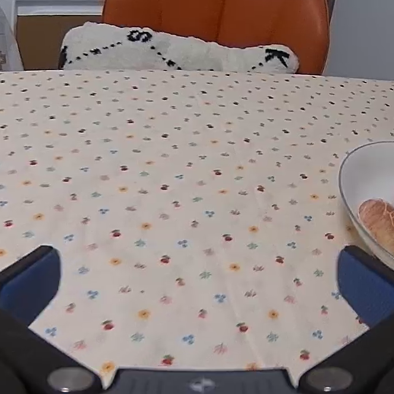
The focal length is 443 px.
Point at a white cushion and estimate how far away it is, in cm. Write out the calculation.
Pixel: (176, 49)
Edge pixels: (61, 46), (290, 49)
Size in the image = sqrt((290 - 61)^2 + (49 - 46)^2) = 229 px
Real size: about 45.7 cm
Depth = focal length * real size / size in the image = 443 * 45.7 / 229 = 88.4 cm
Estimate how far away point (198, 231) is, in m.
0.35
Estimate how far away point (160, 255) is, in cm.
32.3
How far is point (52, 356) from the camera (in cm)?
6.5
